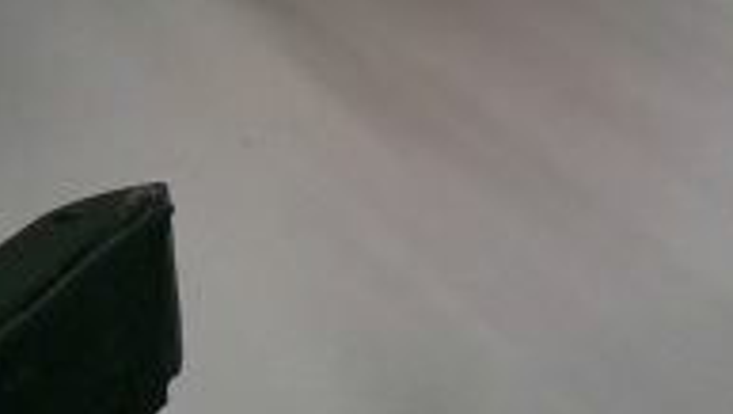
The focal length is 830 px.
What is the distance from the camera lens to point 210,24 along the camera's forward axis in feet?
0.83

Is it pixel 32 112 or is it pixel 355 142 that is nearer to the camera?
pixel 355 142

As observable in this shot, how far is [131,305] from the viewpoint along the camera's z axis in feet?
0.24

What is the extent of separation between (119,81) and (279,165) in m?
0.06

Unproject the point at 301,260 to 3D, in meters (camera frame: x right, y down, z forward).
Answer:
(-0.014, 0.012, 0.195)

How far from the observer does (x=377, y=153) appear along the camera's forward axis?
0.682ft

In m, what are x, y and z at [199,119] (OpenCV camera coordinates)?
(-0.044, -0.024, 0.230)

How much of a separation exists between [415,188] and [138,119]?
0.276 ft

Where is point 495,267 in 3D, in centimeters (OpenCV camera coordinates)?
(2.9, 1.3, 18.1)

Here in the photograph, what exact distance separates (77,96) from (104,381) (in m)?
0.19

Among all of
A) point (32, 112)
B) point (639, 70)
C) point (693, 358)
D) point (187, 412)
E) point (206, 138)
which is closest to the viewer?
point (693, 358)

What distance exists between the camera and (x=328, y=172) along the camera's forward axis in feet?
0.68

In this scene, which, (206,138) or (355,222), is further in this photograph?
(206,138)

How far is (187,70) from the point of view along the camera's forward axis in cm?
24.3

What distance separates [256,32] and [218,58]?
1.4 cm

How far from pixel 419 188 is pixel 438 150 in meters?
0.01

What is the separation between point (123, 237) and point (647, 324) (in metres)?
0.12

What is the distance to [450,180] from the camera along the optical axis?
0.20 meters

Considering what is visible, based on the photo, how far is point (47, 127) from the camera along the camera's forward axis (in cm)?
24.3

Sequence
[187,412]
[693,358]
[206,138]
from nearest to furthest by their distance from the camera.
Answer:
[693,358]
[187,412]
[206,138]

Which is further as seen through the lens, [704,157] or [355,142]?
[355,142]

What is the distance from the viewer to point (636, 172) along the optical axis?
0.19 meters

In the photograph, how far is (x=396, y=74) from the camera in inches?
8.79
